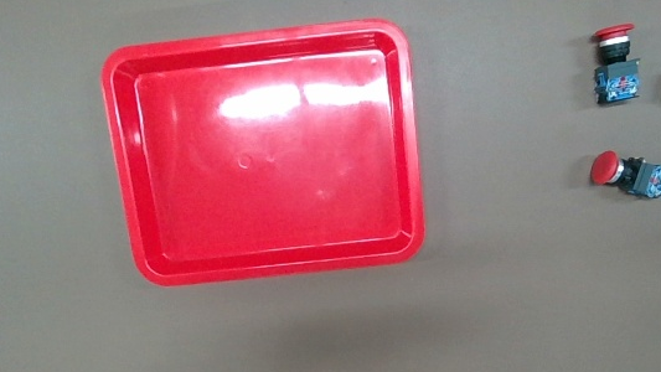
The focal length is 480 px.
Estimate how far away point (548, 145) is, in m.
0.552
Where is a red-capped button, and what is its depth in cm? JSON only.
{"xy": [605, 165], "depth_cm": 53.4}
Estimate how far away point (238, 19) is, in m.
0.525
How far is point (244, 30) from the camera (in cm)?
52.7
